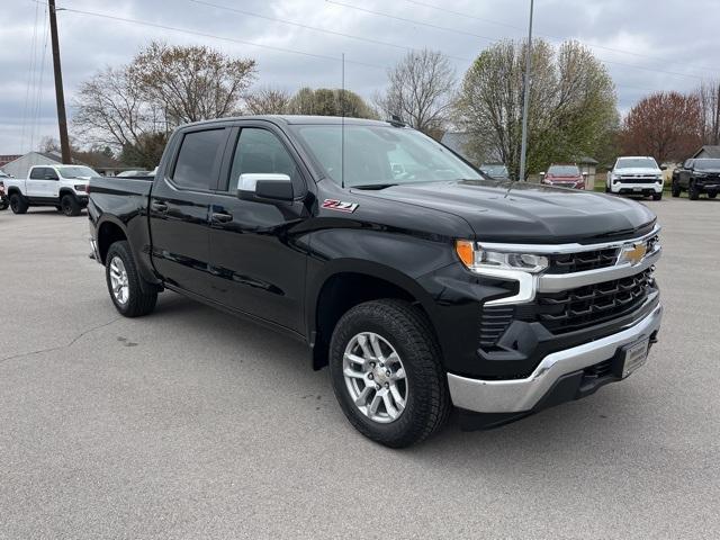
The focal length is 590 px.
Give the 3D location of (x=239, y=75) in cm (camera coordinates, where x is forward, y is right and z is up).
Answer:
(4278, -875, 1404)

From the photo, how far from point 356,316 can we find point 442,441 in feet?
2.91

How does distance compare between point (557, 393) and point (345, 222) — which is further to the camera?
point (345, 222)

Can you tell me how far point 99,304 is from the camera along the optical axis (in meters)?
6.70

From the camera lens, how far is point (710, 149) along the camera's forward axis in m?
49.2

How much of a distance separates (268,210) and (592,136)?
1335 inches

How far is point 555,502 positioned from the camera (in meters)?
2.79

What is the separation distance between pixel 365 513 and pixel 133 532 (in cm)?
102

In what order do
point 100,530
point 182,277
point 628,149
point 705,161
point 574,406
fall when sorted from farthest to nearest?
point 628,149, point 705,161, point 182,277, point 574,406, point 100,530

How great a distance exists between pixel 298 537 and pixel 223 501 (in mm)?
470

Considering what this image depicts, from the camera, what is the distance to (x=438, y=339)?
9.57 feet

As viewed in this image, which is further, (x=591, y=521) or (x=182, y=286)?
(x=182, y=286)

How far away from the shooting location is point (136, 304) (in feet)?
19.2

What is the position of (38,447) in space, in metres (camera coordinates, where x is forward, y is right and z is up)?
(3.32, -1.80, -0.99)

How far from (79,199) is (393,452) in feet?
64.2

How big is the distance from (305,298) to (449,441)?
120 centimetres

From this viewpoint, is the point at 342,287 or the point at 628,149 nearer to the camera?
the point at 342,287

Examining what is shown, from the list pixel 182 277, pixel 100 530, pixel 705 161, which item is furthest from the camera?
pixel 705 161

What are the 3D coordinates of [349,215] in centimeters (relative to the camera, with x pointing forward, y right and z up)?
(331, -6, 31)

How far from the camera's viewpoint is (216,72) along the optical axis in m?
42.2

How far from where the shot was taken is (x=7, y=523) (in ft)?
8.61

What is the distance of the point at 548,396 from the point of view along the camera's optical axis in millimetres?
2795

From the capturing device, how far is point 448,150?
4.99 meters
